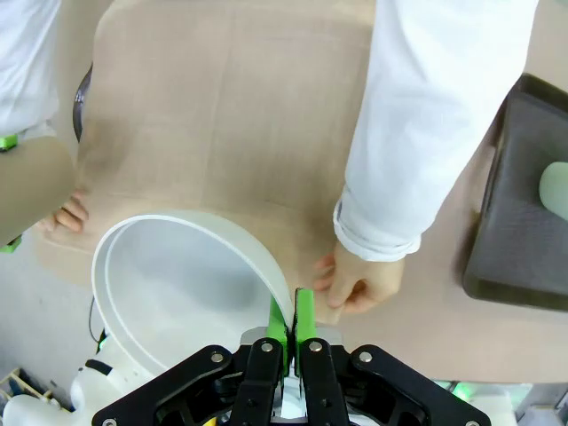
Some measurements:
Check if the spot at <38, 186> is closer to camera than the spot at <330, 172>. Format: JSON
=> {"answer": true}
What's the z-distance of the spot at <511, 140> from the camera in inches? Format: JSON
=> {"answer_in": 12.6}
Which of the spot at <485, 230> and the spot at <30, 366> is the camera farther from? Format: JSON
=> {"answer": "spot at <30, 366>"}
